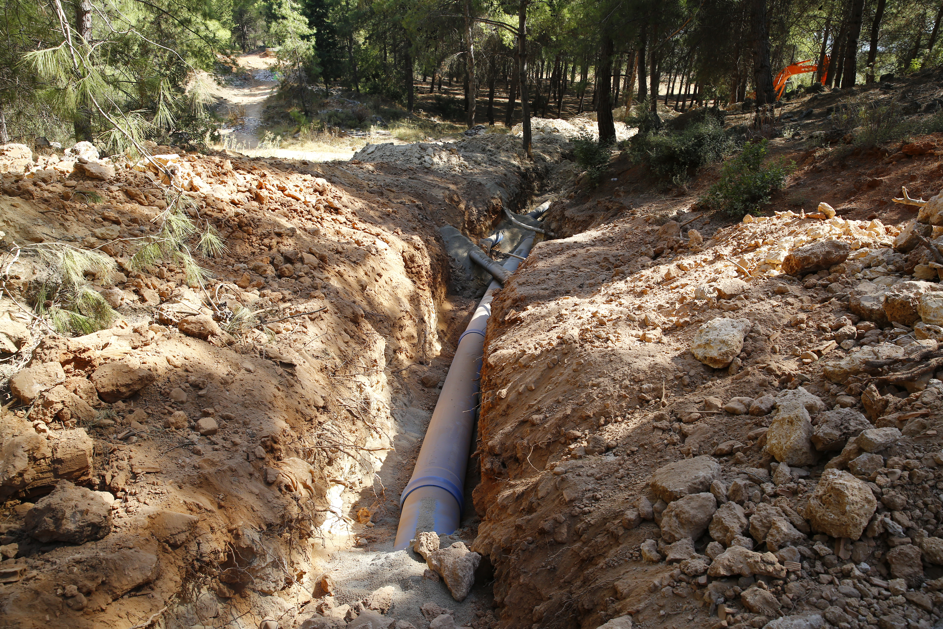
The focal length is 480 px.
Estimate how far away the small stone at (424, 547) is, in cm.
366.0
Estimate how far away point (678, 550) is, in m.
2.41
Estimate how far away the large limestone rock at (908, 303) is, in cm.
317.0
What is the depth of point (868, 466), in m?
2.22
